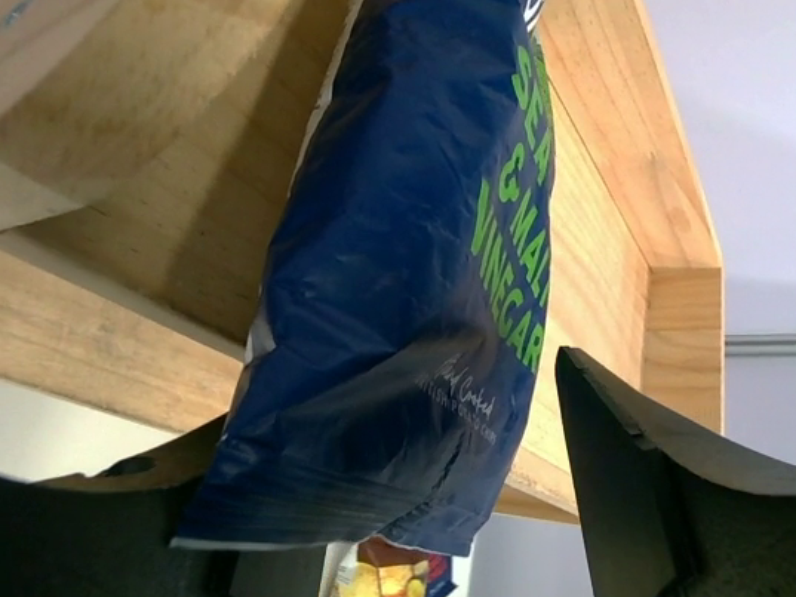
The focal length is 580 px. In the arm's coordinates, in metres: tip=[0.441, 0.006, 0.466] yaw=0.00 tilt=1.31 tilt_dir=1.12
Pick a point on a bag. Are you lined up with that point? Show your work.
Bag: at (381, 405)
Spot straight below the gripper: (457, 355)
Gap right in the picture ~ -0.054 m
Gap up in the picture ~ -0.011 m
Picture right, in the arm's axes = (cos(yaw), sin(yaw)) = (cos(0.00), sin(0.00)) = (1.000, 0.000)
Picture up, in the arm's axes = (-sin(yaw), cos(yaw)) = (0.000, 1.000)
Move = gap right * picture right + gap up * picture up = -0.054 * (1.000, 0.000) + (-0.011) * (0.000, 1.000) = (-0.054, -0.011) m
Goal = tip + move = (0.441, 0.006) + (-0.054, -0.011) = (0.387, -0.005) m
Length of the move = sqrt((-0.054)**2 + (-0.011)**2) = 0.055 m
Lined up (within 0.02 m)? 0.055 >= 0.02, so no
